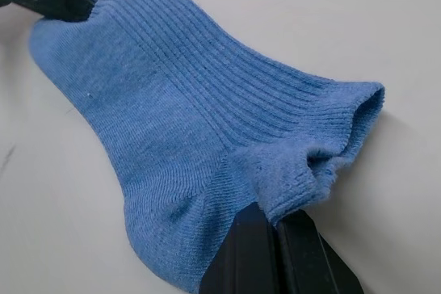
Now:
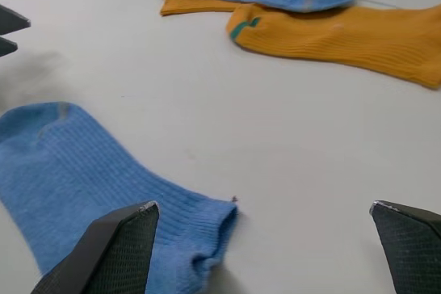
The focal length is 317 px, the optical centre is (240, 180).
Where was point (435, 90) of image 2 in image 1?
out of view
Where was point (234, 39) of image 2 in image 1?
out of view
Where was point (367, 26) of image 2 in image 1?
out of view
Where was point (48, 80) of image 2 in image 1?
out of view
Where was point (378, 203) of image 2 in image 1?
on the gripper
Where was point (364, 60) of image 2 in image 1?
out of view
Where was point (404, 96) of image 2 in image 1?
out of view
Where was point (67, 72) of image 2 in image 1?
out of view
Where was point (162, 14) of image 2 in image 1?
out of view
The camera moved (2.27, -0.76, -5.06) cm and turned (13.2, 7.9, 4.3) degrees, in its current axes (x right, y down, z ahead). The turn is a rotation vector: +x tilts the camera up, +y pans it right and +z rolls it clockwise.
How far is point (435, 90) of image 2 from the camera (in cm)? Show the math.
Same point in image 1: out of view, so can't triangulate
Estimated depth ≈ 19.4 cm
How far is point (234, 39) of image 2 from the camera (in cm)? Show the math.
Same point in image 1: out of view, so can't triangulate
Estimated depth ≈ 26.4 cm
